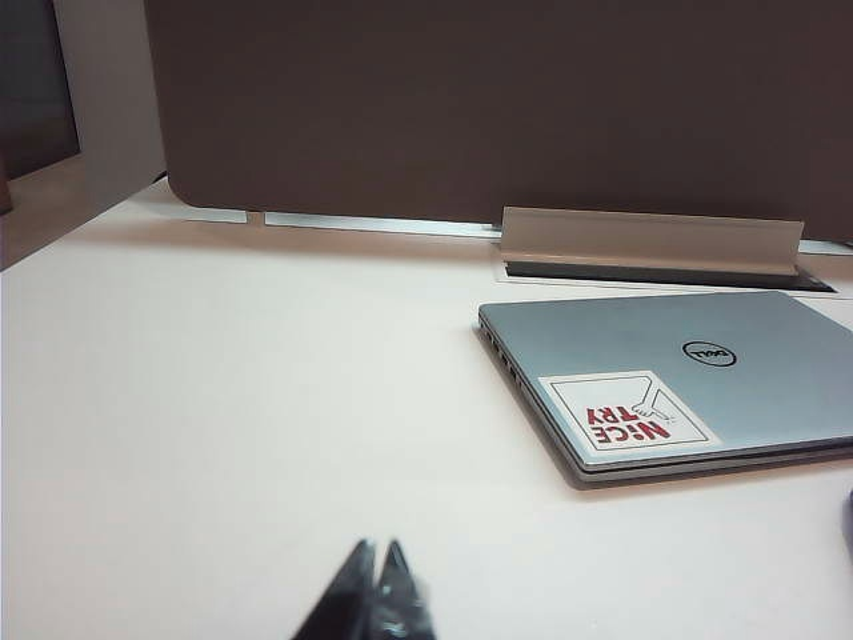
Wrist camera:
[request] What's the remaining forward stroke to the laptop in mm? Tell me briefly.
[reply] Estimated 302 millimetres.
[request] The laptop left of the gripper? Reply YES or NO.
[reply] NO.
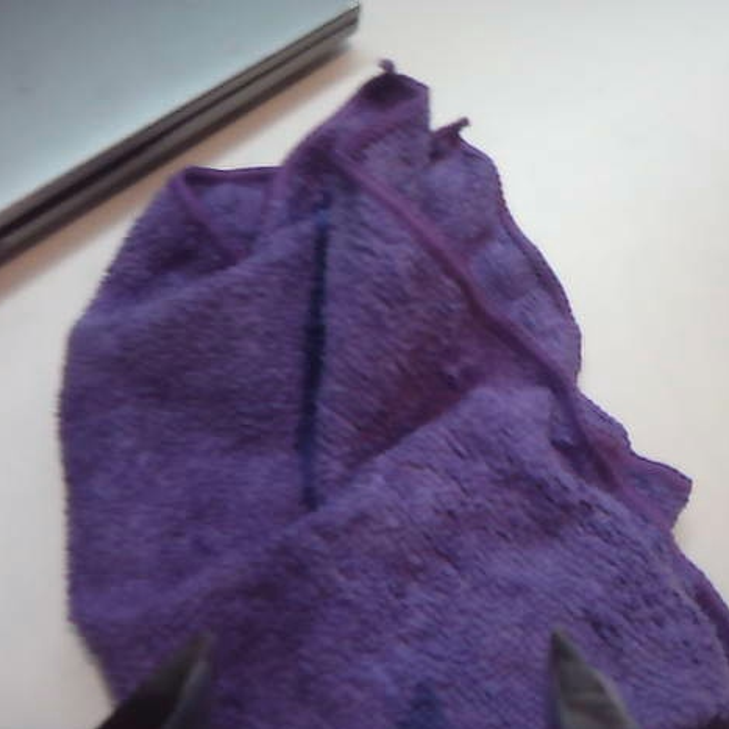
[request] What's the remaining forward stroke to the nubby purple cloth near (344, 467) in mm? Tell me briefly.
[reply] Estimated 72 millimetres.
[request] The nubby purple cloth left of the gripper? Reply YES or NO.
[reply] YES.
